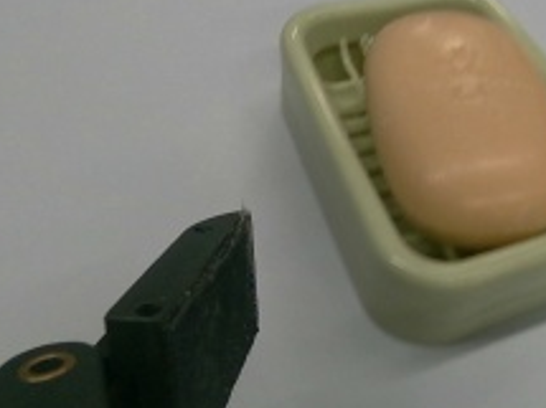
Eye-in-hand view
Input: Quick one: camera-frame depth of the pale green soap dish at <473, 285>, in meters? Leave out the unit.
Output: 0.133
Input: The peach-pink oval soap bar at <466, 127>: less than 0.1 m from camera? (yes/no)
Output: No.
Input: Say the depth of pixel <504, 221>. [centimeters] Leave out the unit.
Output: 14.2
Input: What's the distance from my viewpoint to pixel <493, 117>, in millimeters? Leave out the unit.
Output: 150
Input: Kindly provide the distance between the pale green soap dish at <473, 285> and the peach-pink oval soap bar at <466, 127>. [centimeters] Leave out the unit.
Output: 4.5
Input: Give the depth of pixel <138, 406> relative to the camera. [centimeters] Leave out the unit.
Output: 7.5
